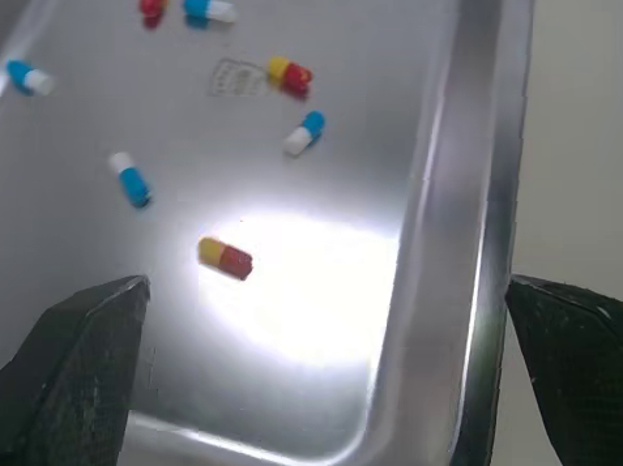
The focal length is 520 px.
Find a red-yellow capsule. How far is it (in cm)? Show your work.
Location: (217, 255)
Edges: (199, 247), (250, 268)
Apparent span = sqrt((250 - 199)^2 + (268 - 247)^2) = 55 px
Real span ≈ 1.9 cm
Distance = focal length * real span / apparent span = 520 * 1.9 / 55 = 18.0 cm
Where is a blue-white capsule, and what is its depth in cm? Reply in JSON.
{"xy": [132, 183], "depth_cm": 18.1}
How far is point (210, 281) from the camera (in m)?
0.171
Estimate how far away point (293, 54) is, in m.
0.208
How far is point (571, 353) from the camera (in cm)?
8.0
